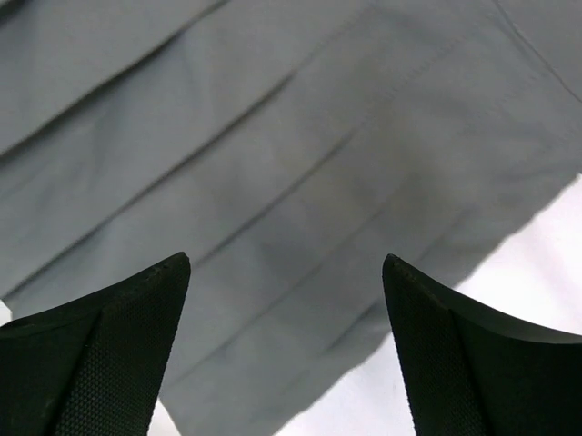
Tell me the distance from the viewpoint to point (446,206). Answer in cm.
Approx. 22.4 cm.
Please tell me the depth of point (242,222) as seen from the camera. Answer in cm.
Approx. 22.3 cm.
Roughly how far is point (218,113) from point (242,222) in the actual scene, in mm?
Approx. 67 mm.
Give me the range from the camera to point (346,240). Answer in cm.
Approx. 23.0 cm.
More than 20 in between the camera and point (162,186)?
No.
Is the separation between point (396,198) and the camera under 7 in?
No.
